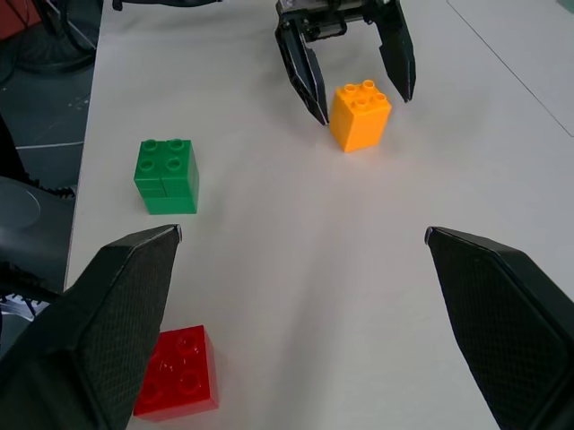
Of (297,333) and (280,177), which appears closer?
(297,333)

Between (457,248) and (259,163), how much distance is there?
192mm

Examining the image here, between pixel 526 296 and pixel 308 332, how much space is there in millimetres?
144

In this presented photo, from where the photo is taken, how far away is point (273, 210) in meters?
0.239

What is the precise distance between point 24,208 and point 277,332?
1.103 ft

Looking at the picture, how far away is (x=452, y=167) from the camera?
27.1 cm

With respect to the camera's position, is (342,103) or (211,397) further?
(342,103)

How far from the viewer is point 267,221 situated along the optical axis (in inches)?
9.20

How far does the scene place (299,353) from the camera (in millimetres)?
187

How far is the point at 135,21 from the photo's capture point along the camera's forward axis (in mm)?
371

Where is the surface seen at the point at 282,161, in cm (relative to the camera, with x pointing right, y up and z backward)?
(0.1, 3.9, -26.3)

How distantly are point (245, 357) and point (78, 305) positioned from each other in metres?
0.139

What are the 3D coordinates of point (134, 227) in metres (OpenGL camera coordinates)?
(-0.094, -0.008, -0.227)

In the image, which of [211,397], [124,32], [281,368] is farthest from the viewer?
[124,32]

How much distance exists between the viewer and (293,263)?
21.7 cm

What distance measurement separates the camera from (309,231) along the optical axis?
0.757 feet

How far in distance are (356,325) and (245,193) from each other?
11.2cm

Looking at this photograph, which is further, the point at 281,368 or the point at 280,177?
the point at 280,177

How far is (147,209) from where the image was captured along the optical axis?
23.5 cm

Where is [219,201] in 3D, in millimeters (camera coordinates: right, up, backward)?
(-43, 9, -242)

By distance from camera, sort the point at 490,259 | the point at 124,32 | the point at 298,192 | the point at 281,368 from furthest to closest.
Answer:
1. the point at 124,32
2. the point at 298,192
3. the point at 281,368
4. the point at 490,259

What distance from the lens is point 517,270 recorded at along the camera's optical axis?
68mm

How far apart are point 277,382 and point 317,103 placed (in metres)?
0.184
